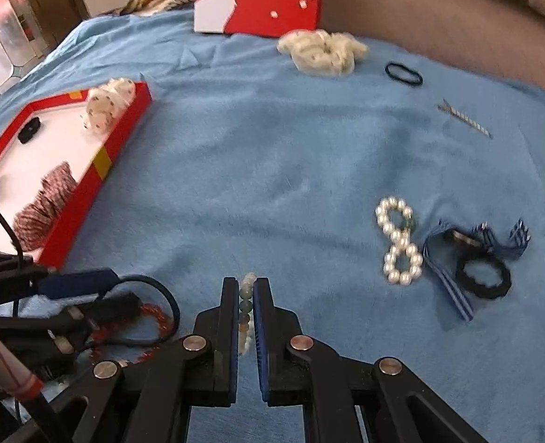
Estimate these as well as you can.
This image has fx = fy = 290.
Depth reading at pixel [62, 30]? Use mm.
~729 mm
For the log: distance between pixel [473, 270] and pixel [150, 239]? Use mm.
~272 mm
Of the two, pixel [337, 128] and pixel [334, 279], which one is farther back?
pixel [337, 128]
